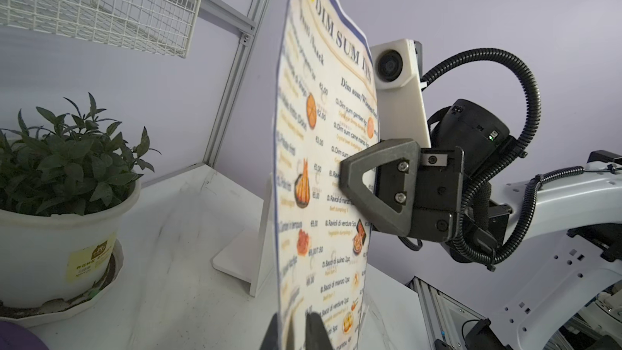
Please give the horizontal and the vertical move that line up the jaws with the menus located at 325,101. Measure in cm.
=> Go 1.2 cm to the right and 6.2 cm up.
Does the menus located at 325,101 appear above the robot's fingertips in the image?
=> Yes.
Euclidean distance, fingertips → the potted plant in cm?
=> That's about 32.3 cm.
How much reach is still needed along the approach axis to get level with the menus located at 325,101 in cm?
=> About 7.2 cm.
